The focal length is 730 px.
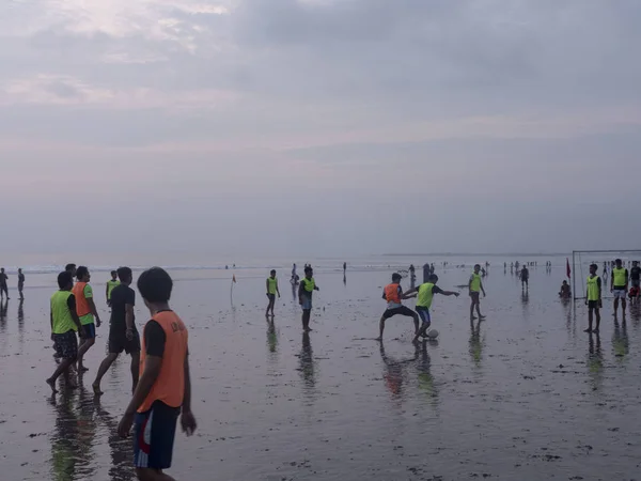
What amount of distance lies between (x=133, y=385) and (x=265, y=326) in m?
11.7

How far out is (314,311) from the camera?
30.1m

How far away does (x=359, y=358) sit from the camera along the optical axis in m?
15.7

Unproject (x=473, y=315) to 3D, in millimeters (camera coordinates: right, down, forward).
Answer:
(5476, 2690, 26188)

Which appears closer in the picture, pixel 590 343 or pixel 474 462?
pixel 474 462

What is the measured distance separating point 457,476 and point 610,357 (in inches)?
360

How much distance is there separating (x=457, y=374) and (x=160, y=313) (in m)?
8.83

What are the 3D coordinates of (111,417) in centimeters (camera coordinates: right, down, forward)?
(-288, 243, 1009)

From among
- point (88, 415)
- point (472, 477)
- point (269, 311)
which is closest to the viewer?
point (472, 477)

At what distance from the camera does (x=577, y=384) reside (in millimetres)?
12070

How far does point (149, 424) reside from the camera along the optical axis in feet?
17.6

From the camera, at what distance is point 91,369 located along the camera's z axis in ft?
48.6

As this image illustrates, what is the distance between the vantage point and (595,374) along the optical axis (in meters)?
13.0

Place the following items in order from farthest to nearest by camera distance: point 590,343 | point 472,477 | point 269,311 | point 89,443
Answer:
1. point 269,311
2. point 590,343
3. point 89,443
4. point 472,477

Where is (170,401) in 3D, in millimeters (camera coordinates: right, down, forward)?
(-1112, 1192, 5434)

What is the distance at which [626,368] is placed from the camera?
13688 millimetres

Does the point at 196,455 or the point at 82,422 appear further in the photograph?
the point at 82,422

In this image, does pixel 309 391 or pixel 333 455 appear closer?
pixel 333 455

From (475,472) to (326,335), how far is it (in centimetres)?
1333

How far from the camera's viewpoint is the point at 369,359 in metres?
15.5

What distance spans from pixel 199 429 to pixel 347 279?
188 feet

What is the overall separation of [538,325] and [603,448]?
1491 centimetres

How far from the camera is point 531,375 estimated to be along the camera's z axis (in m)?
13.0
